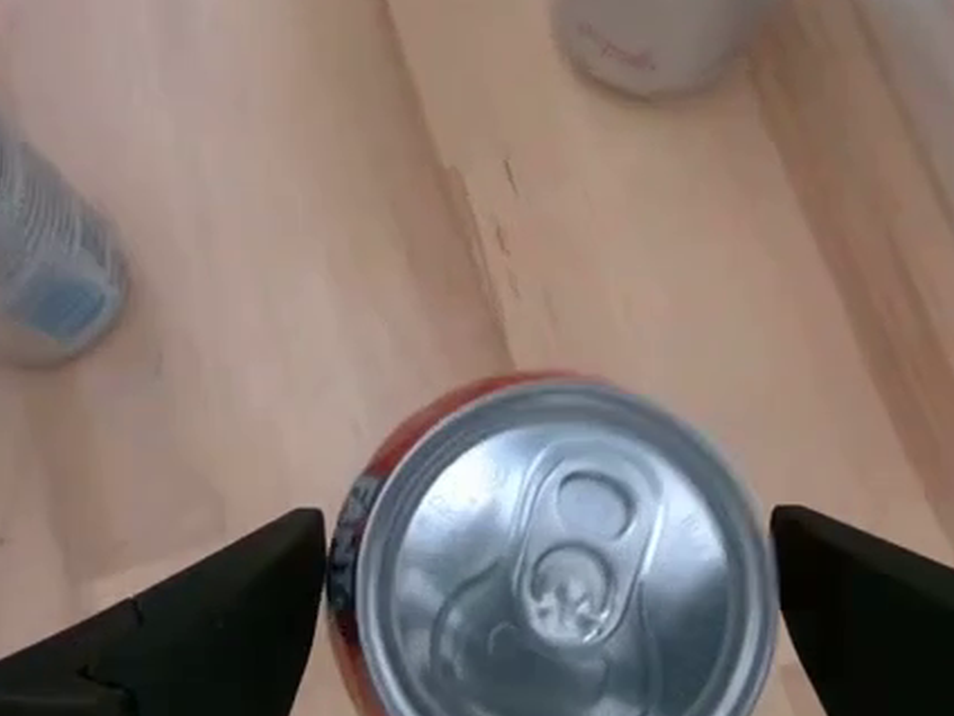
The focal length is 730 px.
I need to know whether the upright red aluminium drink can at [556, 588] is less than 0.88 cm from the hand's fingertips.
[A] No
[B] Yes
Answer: A
